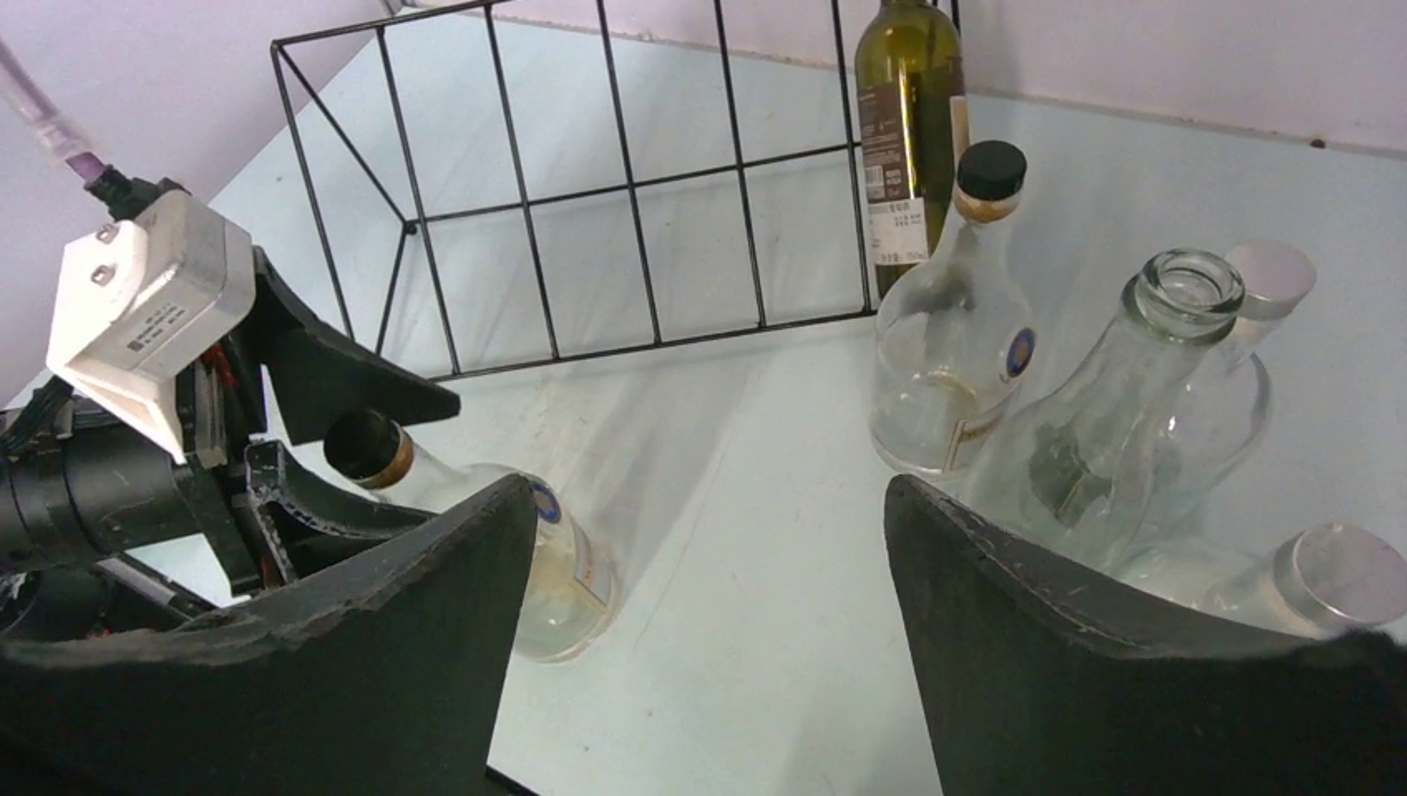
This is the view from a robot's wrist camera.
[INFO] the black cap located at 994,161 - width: 2.8 centimetres.
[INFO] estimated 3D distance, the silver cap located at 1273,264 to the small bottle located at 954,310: 13.6 centimetres.
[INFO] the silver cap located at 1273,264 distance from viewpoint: 28.8 centimetres.
